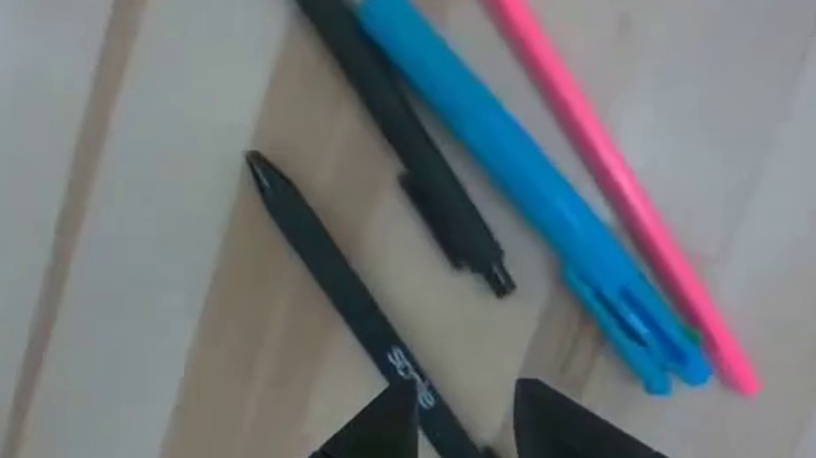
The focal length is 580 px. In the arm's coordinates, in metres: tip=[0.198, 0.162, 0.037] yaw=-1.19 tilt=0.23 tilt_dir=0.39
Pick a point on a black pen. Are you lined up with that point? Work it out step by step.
Black pen: at (358, 299)
Spot straight below the gripper: (449, 343)
Error right in the image ≈ -0.025 m
Error up in the image ≈ 0.013 m
Image right, in the arm's axes = (cos(yaw), sin(yaw)) = (cos(-1.19), sin(-1.19)) = (0.372, -0.928)
Image up, in the arm's axes = (-sin(yaw), cos(yaw)) = (0.928, 0.372)
Move = error right × image right + error up × image up = -0.025 × (0.372, -0.928) + 0.013 × (0.928, 0.372) = (0.003, 0.028) m
Goal = tip + move = (0.198, 0.162) + (0.003, 0.028) = (0.201, 0.190) m
Distance to move = √(0.003² + 0.028²) = 0.028 m
Lined up (within 0.02 m)? 0.028 ≥ 0.02, so no
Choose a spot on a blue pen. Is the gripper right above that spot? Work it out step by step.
Blue pen: at (524, 175)
Spot straight below the gripper: (449, 343)
Error right in the image ≈ 0.019 m
Error up in the image ≈ 0.046 m
Image right, in the arm's axes = (cos(yaw), sin(yaw)) = (cos(-1.19), sin(-1.19)) = (0.372, -0.928)
Image up, in the arm's axes = (-sin(yaw), cos(yaw)) = (0.928, 0.372)
Move = error right × image right + error up × image up = 0.019 × (0.372, -0.928) + 0.046 × (0.928, 0.372) = (0.050, -0.001) m
Goal = tip + move = (0.198, 0.162) + (0.050, -0.001) = (0.248, 0.161) m
Distance to move = √(0.050² + (-0.001)²) = 0.050 m
Lined up (within 0.02 m)? 0.050 ≥ 0.02, so no
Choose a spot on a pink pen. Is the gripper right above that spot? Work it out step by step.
Pink pen: at (615, 175)
Spot straight below the gripper: (449, 343)
Error right in the image ≈ 0.045 m
Error up in the image ≈ 0.047 m
Image right, in the arm's axes = (cos(yaw), sin(yaw)) = (cos(-1.19), sin(-1.19)) = (0.372, -0.928)
Image up, in the arm's axes = (-sin(yaw), cos(yaw)) = (0.928, 0.372)
Move = error right × image right + error up × image up = 0.045 × (0.372, -0.928) + 0.047 × (0.928, 0.372) = (0.060, -0.024) m
Goal = tip + move = (0.198, 0.162) + (0.060, -0.024) = (0.258, 0.138) m
Distance to move = √(0.060² + (-0.024)²) = 0.065 m
Lined up (within 0.02 m)? 0.065 ≥ 0.02, so no
